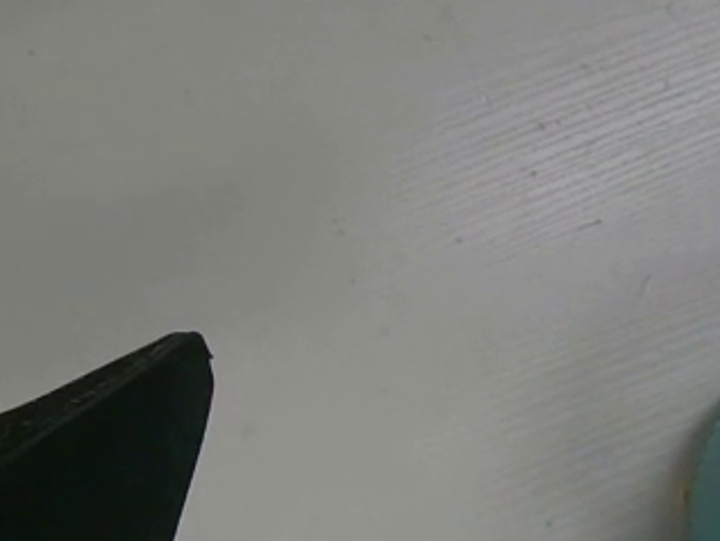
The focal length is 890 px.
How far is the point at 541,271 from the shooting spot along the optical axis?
33.7 centimetres

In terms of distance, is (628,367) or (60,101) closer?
(628,367)

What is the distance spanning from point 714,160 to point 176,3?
0.727 ft

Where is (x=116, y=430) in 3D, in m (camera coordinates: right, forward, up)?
(-0.031, 0.123, -0.021)

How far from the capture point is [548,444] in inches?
12.90

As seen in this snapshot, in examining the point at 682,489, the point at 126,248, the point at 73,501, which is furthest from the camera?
the point at 126,248

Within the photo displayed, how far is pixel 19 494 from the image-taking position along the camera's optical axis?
0.330 feet

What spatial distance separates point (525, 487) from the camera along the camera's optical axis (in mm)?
326

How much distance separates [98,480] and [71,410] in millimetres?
10

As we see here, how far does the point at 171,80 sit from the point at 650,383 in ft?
0.713

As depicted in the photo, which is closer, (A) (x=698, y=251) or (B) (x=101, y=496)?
(B) (x=101, y=496)

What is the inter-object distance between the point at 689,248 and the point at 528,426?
94 millimetres

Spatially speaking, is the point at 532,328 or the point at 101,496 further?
the point at 532,328

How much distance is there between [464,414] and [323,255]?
0.262ft

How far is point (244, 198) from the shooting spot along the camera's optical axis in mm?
346

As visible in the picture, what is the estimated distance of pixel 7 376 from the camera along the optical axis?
0.341 metres

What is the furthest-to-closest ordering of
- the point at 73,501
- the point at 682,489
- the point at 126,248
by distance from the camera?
the point at 126,248
the point at 682,489
the point at 73,501

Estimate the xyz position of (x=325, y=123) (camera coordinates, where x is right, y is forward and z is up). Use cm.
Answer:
(-1.2, 34.9, 5.7)

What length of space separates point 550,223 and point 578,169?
0.025 m

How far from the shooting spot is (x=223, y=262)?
1.125 feet

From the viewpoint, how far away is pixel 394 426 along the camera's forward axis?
0.332 m

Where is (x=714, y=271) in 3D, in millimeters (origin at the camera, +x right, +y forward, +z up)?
(140, 334, -1)

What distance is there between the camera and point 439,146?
346 millimetres
